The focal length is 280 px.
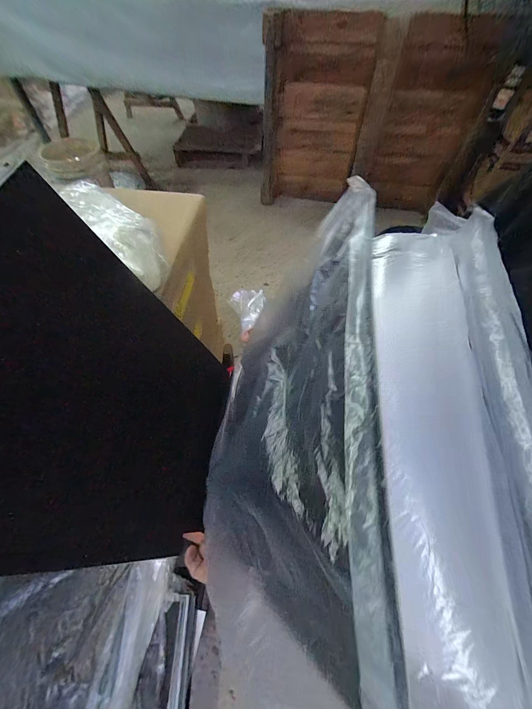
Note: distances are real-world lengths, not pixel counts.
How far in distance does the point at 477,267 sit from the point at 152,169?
2.32 meters

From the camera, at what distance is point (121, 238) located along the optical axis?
360mm

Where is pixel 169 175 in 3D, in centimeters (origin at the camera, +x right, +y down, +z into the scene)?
(-70.1, -129.5, 200.0)

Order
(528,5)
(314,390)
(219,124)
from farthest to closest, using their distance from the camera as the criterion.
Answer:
1. (219,124)
2. (528,5)
3. (314,390)

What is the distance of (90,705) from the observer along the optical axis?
400mm

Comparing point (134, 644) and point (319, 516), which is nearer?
point (319, 516)

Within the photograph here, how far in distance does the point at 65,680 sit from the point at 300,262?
1.51m

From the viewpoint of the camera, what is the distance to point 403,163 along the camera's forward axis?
1.54 metres

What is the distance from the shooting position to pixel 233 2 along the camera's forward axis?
1225 mm

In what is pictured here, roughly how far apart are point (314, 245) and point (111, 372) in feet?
4.43

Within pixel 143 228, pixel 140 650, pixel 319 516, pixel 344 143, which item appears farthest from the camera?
pixel 344 143

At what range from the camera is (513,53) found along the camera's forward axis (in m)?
0.90

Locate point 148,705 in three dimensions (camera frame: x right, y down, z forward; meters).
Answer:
(-0.185, 0.551, 0.433)

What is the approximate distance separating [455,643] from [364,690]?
0.04 meters

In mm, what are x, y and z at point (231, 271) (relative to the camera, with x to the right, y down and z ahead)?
(-171, -417, 1384)

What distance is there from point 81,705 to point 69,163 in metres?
1.80

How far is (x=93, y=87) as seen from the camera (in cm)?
170.7

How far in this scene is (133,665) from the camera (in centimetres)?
43.6

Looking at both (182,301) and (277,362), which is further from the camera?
(182,301)

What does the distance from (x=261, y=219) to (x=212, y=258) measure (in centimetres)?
36.9

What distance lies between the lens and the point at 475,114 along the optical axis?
1.15 metres

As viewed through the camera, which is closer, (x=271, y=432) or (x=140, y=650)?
(x=271, y=432)

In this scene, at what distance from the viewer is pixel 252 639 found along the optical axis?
5.39 inches
